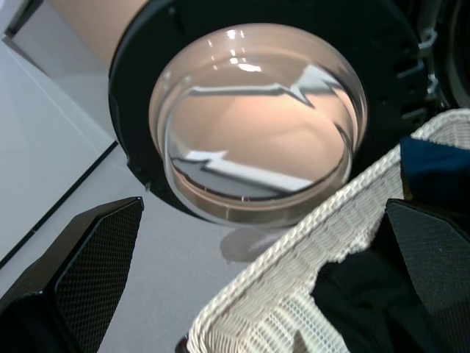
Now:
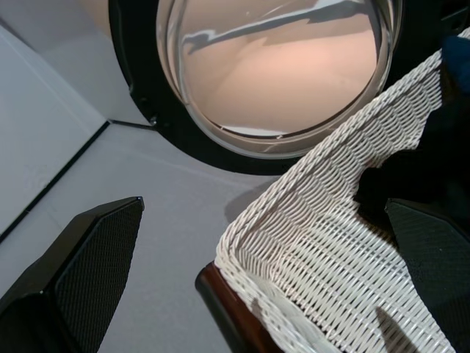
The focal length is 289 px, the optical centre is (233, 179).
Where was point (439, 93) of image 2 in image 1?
[399, 182]
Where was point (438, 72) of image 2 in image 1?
[398, 165]
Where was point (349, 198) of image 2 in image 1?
[312, 281]
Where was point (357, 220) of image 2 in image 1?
[317, 304]
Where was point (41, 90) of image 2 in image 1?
[52, 115]
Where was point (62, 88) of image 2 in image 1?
[71, 113]
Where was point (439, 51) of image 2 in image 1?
[398, 147]
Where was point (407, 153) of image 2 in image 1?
[359, 252]
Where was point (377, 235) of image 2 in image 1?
[332, 322]
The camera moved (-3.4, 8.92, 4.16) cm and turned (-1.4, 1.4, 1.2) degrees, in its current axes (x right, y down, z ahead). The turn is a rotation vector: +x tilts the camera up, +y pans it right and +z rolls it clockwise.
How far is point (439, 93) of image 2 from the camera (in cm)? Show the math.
Match in image 1: (399, 182)
Lens distortion: small
With the camera's turn undone = (399, 182) rotated by (1.4, -1.4, -1.2) degrees = (390, 172)
Disparity in y = 172 - 93 = 79 px
Pixels from centre = 172 - 179 = -7 px
Depth = (focal length * move down - pixels from centre * move ahead) / disparity = (289 * 8.92 - (-7) * 4.16) / 79 = (2577.88 - (-29.12)) / 79 = 2607 / 79 = 33.0 cm
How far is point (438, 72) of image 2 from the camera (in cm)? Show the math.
Match in image 1: (398, 165)
Lens distortion: small
With the camera's turn undone = (398, 165) rotated by (1.4, -1.4, -1.2) degrees = (389, 155)
Disparity in y = 155 - 72 = 83 px
Pixels from centre = 155 - 179 = -24 px
Depth = (focal length * move down - pixels from centre * move ahead) / disparity = (289 * 8.92 - (-24) * 4.16) / 83 = (2577.88 - (-99.84)) / 83 = 2677.72 / 83 = 32.3 cm
